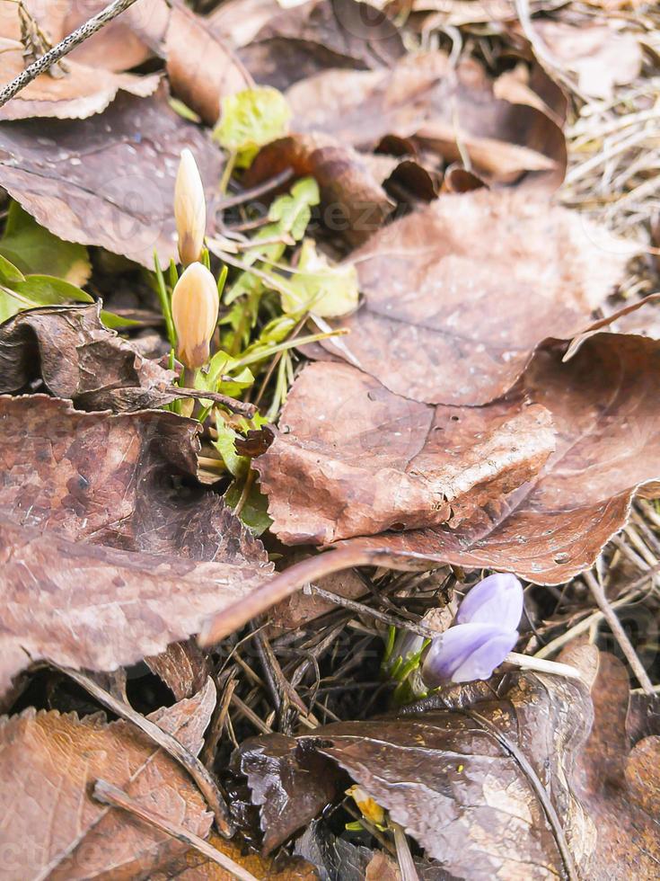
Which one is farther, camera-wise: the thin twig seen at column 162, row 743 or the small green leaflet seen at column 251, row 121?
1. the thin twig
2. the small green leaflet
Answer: 2.
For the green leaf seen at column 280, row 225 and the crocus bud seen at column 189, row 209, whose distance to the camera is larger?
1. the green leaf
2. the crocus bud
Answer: 1.
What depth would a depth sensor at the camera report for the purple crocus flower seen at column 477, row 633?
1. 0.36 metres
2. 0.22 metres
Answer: 2.
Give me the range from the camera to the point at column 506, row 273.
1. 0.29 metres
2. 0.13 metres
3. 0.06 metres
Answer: 1.
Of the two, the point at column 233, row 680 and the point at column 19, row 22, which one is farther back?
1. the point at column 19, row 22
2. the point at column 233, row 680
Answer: 1.
